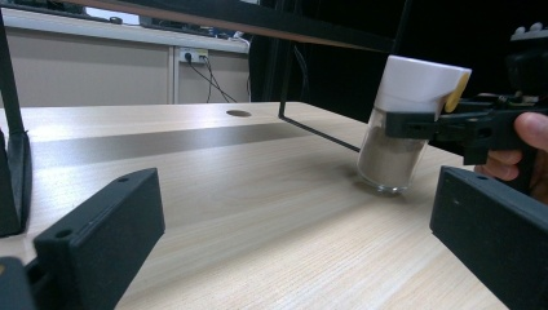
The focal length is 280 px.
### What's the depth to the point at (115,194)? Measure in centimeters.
7 centimeters

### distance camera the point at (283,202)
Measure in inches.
11 inches

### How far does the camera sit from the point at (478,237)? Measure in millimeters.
76 millimeters

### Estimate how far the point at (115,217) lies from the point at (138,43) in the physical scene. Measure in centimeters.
173 centimeters

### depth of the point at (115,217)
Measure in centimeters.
7 centimeters

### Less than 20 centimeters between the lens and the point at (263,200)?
no

